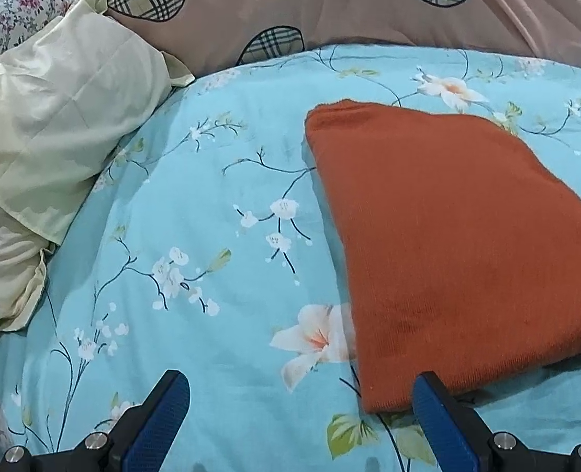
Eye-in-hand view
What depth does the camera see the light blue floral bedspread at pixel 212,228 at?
roughly 301 mm
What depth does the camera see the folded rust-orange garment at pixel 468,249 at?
roughly 186 mm
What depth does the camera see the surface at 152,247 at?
roughly 301 mm
